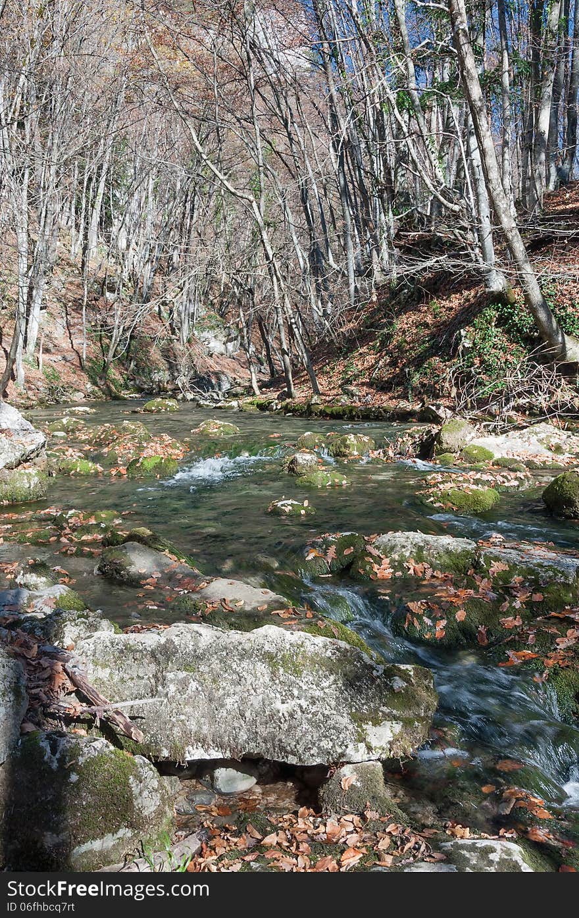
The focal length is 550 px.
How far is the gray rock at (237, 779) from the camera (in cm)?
322.1
